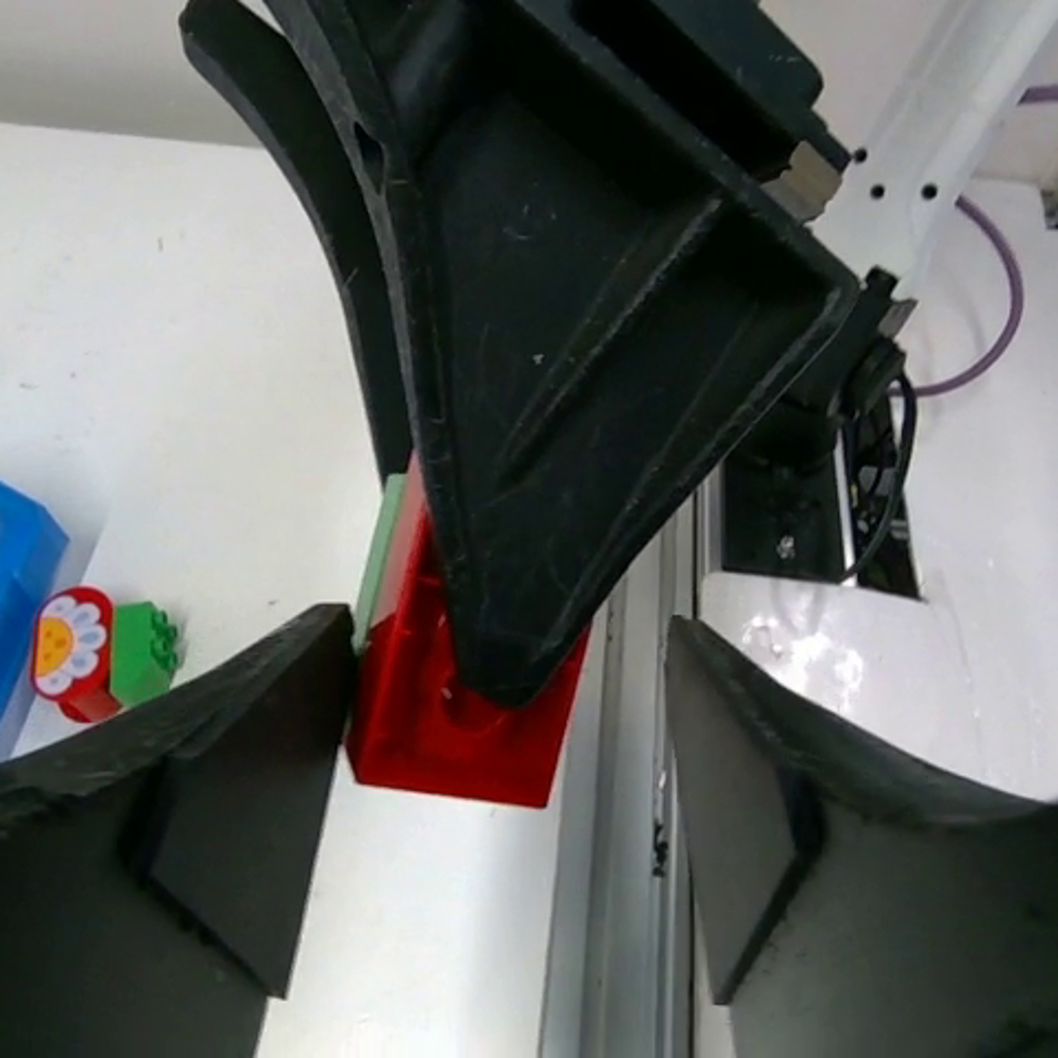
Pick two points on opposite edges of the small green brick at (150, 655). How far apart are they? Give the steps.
Actual span ≈ 3.3 cm
Edge pixels: (113, 655), (179, 655)
Apparent span = 179 − 113 = 66 px
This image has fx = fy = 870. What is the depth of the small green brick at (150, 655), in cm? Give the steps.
Depth = focal length × actual span / apparent span = 870 × 3.3 / 66 = 43.5 cm
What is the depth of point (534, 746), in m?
0.139
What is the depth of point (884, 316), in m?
0.414
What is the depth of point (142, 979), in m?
0.073
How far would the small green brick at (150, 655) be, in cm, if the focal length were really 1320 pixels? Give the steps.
Depth = focal length × actual span / apparent span = 1320 × 3.3 / 66 = 66.0 cm
